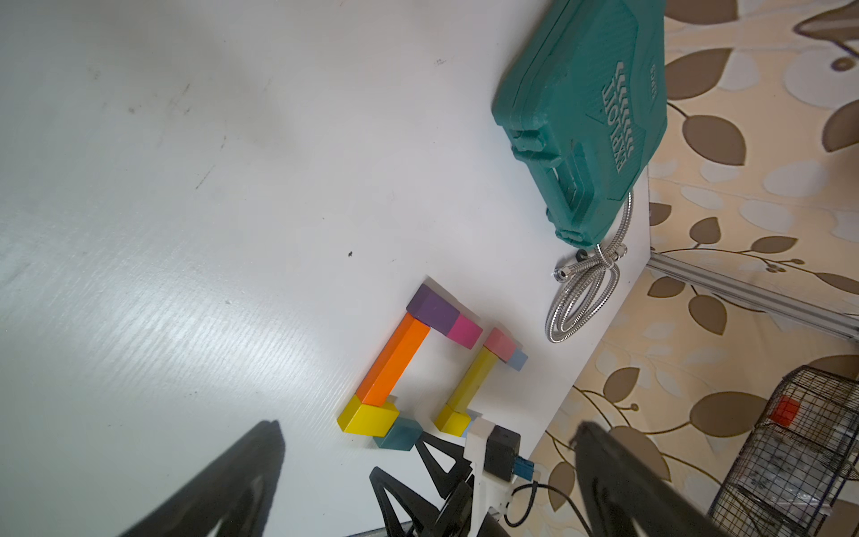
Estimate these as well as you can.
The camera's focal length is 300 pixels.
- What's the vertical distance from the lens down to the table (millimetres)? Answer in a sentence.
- The lens's height over the table is 200 millimetres.
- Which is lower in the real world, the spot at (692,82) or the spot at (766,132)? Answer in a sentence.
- The one that's lower is the spot at (692,82).
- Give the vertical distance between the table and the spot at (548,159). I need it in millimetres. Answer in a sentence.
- Relative to the table, the height of the spot at (548,159) is 46 millimetres.
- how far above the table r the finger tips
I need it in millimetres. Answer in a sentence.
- To bring its tips level with the table, the hand must descend 153 millimetres.
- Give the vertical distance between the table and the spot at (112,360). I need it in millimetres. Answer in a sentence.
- The spot at (112,360) is 0 millimetres above the table.
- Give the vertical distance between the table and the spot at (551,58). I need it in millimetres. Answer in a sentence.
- Relative to the table, the height of the spot at (551,58) is 41 millimetres.
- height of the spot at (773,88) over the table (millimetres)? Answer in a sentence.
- Relative to the table, the height of the spot at (773,88) is 123 millimetres.
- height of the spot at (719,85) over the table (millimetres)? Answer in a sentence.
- Measured up from the table, the spot at (719,85) is at 71 millimetres.
